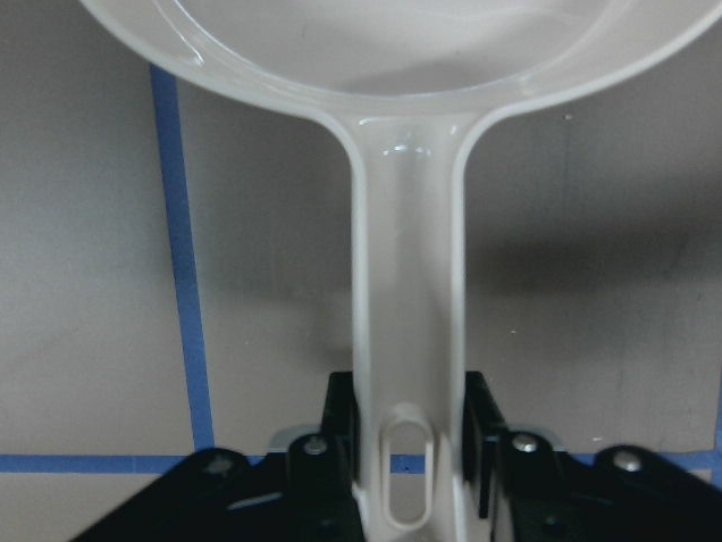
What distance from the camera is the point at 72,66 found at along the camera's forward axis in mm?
212

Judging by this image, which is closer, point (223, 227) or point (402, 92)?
point (402, 92)

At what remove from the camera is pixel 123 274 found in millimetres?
231

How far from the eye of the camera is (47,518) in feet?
0.86

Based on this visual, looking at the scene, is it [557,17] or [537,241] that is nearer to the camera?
[557,17]

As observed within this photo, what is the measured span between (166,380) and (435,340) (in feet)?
0.47

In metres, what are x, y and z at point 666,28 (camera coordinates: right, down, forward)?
(0.094, -0.074, 0.160)

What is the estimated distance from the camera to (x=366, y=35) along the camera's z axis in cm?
19.0

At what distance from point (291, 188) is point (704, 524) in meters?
0.17

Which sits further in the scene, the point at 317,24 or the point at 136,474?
the point at 136,474

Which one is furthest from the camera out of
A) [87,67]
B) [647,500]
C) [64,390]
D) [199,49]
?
[64,390]

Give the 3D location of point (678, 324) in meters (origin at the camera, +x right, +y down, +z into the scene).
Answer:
(0.135, 0.023, 0.224)

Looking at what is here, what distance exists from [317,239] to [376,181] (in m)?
0.07

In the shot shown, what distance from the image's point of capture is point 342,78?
19.4 cm

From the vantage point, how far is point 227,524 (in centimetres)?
9.9

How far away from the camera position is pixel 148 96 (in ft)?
0.70

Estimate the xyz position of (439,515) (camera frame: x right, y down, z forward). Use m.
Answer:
(0.023, 0.070, 0.152)

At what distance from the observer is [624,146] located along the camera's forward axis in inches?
8.21

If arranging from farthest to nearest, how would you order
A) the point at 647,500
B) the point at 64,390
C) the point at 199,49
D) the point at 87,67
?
the point at 64,390 > the point at 87,67 > the point at 199,49 > the point at 647,500

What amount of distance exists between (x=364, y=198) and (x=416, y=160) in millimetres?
19

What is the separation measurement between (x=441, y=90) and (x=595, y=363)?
0.13 metres

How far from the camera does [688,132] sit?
8.12 inches

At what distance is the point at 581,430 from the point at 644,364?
0.132ft
